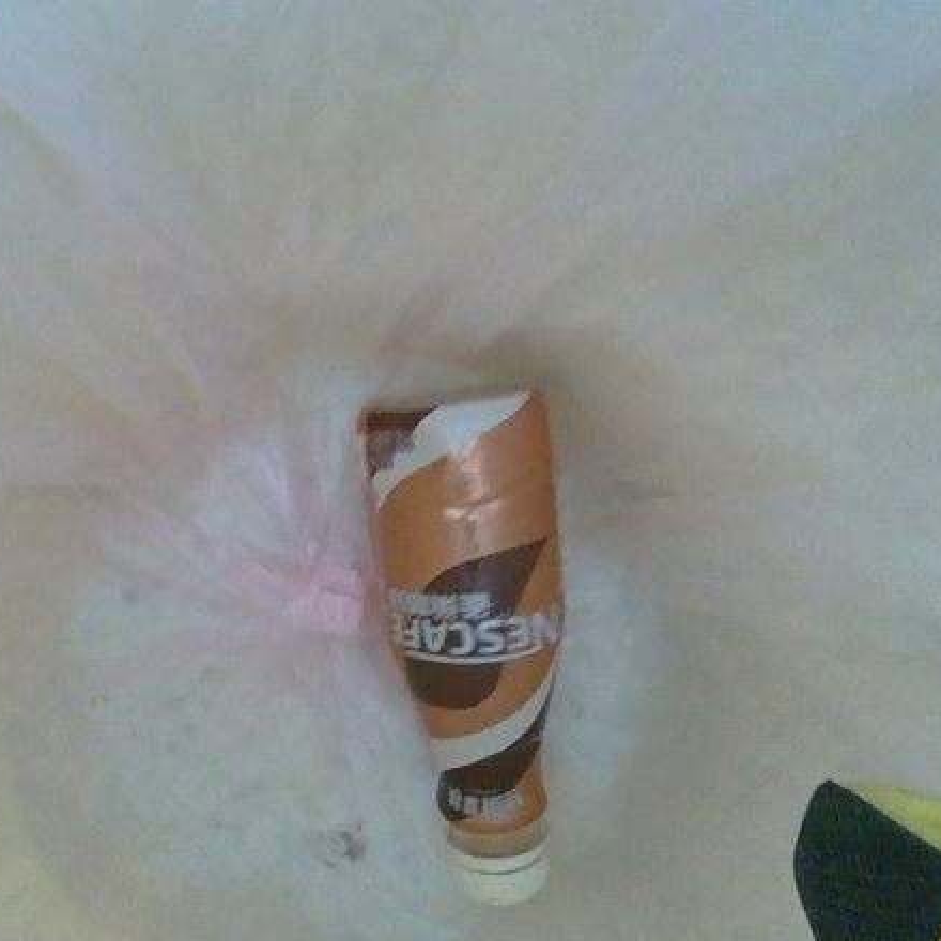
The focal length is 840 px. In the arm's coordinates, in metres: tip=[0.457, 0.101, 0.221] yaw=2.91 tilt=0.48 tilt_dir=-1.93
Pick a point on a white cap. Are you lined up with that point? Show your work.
White cap: pixel (510, 877)
Going straight down, the gripper lands at: (341, 627)
Offset right in the image ≈ 0.054 m
Offset up in the image ≈ -0.083 m
Image right, in the arm's axes = (cos(yaw), sin(yaw)) = (cos(2.91), sin(2.91)) = (-0.973, 0.230)
Image up, in the arm's axes = (-sin(yaw), cos(yaw)) = (-0.230, -0.973)
Move = offset right × image right + offset up × image up = 0.054 × (-0.973, 0.230) + (-0.083) × (-0.230, -0.973) = (-0.033, 0.093) m
Goal = tip + move = (0.457, 0.101) + (-0.033, 0.093) = (0.424, 0.194) m
Length of the move = √((-0.033)² + 0.093²) = 0.099 m
Lined up (within 0.02 m)? 0.099 ≥ 0.02, so no
